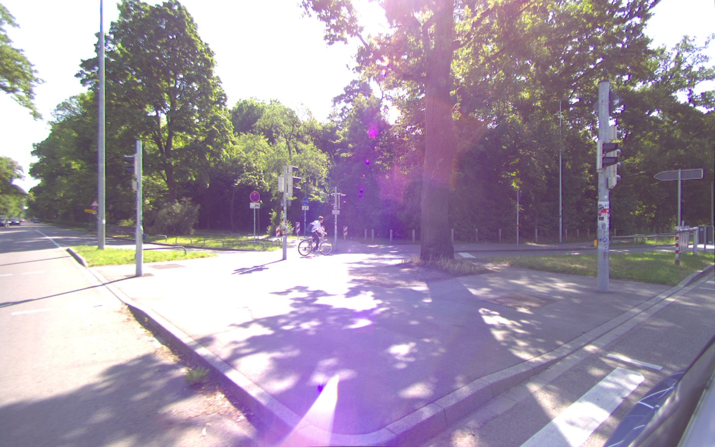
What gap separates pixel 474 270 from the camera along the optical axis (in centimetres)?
980

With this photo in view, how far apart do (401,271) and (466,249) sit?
438 inches

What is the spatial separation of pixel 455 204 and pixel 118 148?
1090 inches

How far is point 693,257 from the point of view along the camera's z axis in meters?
12.4

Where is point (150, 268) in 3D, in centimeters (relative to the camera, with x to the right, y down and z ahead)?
(-607, 141, 1110)

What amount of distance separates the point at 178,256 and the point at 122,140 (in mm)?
22866

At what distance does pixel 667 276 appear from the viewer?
348 inches

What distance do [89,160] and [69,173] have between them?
38.4m

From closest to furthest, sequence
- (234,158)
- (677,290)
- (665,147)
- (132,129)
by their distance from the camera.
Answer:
(677,290), (132,129), (234,158), (665,147)

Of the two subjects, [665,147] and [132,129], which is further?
[665,147]

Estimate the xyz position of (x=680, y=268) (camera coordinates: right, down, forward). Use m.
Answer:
(8.81, 1.28, 9.95)

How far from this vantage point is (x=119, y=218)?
4828 cm

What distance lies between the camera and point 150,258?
13.0 meters

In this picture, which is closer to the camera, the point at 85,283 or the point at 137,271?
the point at 85,283

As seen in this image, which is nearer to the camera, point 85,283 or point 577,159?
point 85,283

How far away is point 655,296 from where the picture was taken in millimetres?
7024

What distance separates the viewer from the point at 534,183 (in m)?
26.1

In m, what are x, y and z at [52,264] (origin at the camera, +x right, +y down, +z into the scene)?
(-9.94, 1.43, 12.24)

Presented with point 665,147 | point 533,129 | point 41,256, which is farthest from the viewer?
point 665,147

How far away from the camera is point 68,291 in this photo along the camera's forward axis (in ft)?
25.6

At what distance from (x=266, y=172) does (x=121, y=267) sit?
18.5m

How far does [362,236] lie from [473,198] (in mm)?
9762

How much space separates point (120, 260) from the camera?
12.4 meters
